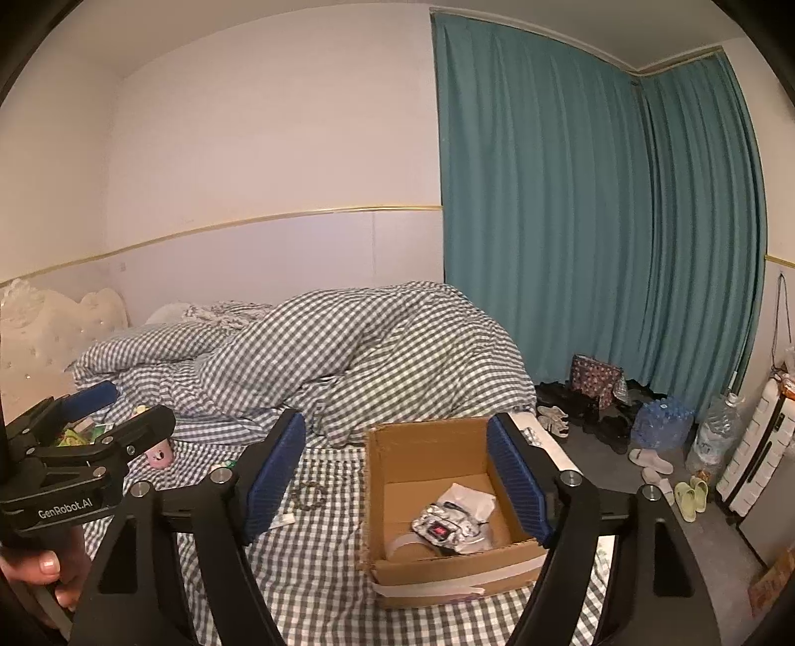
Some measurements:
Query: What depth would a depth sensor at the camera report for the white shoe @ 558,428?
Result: 146.0 centimetres
